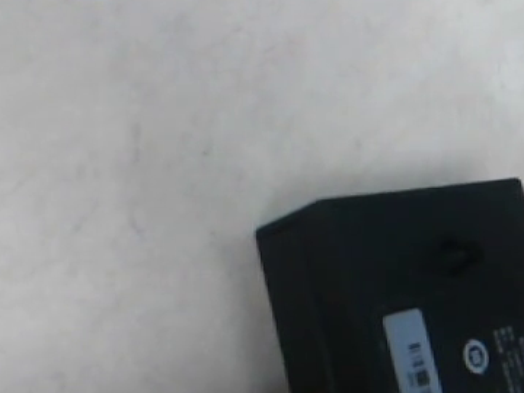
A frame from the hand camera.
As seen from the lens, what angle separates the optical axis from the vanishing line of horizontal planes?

54°

